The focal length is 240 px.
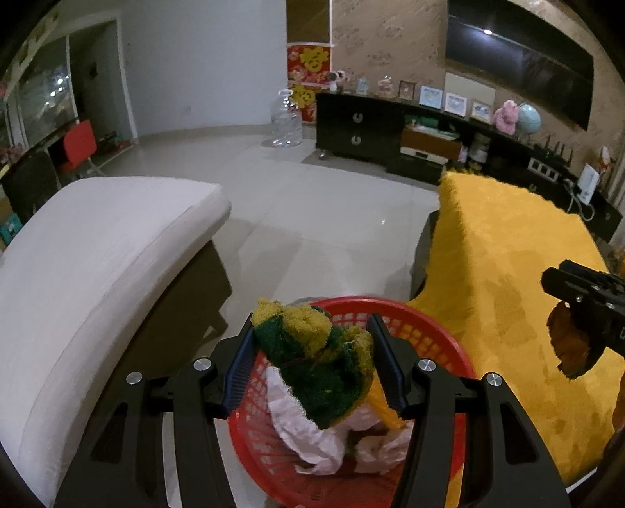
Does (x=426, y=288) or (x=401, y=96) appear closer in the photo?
(x=426, y=288)

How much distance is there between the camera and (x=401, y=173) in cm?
129.7

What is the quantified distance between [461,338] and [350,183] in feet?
3.66

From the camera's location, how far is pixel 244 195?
1149 mm

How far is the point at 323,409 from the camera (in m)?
0.09

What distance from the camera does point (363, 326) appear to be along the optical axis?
249 millimetres

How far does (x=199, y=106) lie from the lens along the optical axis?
1.86 meters

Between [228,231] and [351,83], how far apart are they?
109.3 cm

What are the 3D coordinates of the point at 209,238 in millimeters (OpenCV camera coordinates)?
(-180, -39, 397)

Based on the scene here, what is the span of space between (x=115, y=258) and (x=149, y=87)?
9.905 ft

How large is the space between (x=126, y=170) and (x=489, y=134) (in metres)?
2.87

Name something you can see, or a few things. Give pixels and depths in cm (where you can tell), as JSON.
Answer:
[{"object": "long black cabinet", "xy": [359, 129], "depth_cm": 120.4}, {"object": "crumpled yellow-and-green scouring sponge", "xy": [313, 352], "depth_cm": 9.2}, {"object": "pale tiled floor", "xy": [313, 203], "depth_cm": 108.1}, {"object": "round red perforated plastic basket", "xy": [426, 336], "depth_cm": 21.3}, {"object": "white cushion", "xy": [102, 254]}, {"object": "dark wall-mounted screen", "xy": [520, 59]}]

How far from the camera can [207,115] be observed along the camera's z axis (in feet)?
6.29

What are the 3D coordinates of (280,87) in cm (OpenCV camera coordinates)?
(-25.7, -136.8, 154.9)

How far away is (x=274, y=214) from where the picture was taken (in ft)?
3.38

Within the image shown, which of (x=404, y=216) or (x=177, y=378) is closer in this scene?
(x=177, y=378)

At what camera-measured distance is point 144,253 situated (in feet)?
0.88

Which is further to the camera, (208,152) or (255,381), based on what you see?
(208,152)
